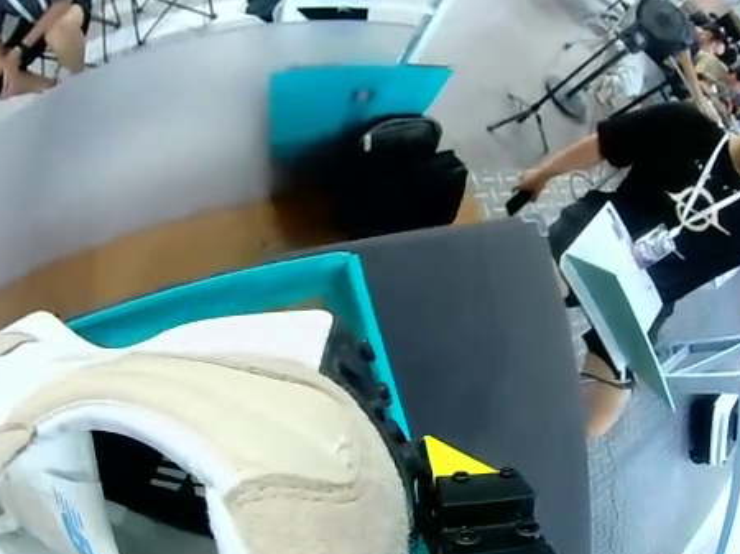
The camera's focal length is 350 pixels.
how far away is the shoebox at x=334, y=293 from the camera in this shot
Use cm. I'd say 24.2 centimetres.
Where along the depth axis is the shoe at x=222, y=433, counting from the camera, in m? About 0.060 metres from the camera.
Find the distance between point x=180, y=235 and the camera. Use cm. That's 103.5 centimetres.
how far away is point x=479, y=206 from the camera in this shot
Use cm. Roughly 138.5 centimetres from the viewpoint.
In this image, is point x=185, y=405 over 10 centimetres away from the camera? no
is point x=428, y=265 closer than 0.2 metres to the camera no
